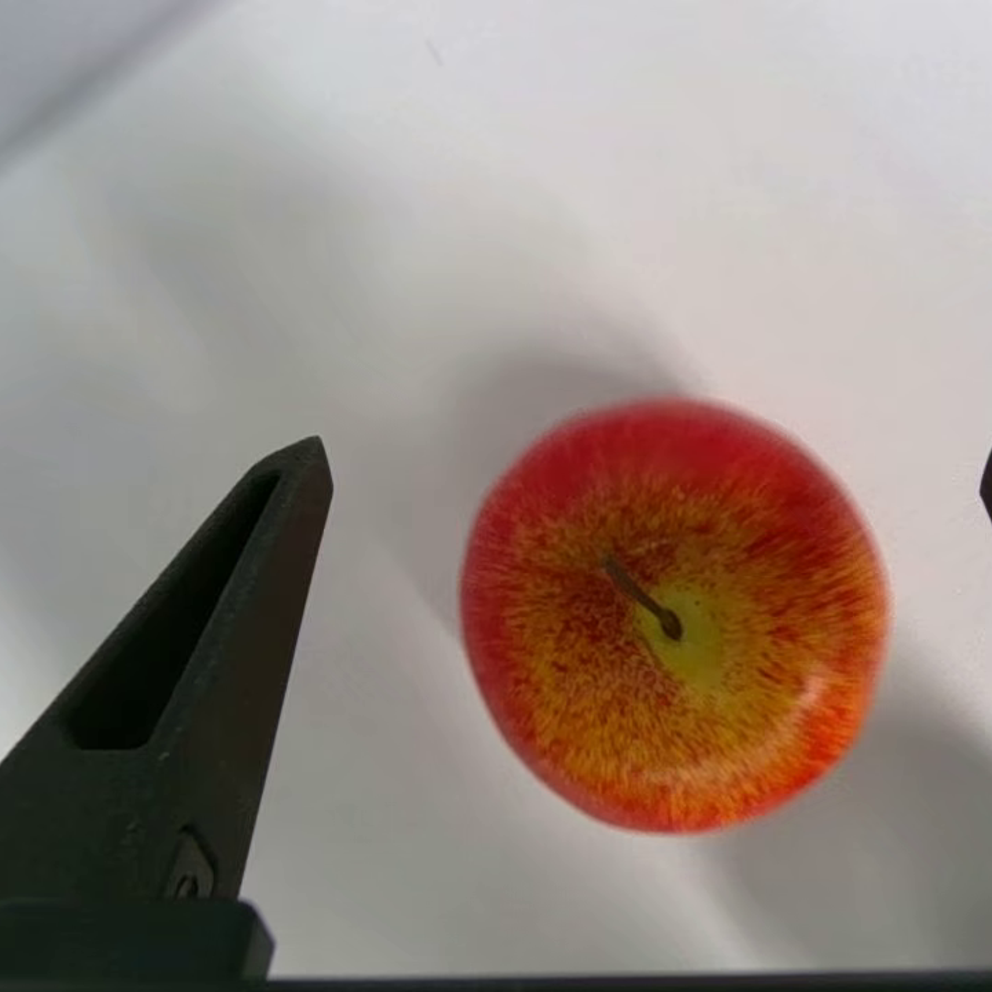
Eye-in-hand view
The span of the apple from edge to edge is 7.4 centimeters.
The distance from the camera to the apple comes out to 15.1 centimeters.
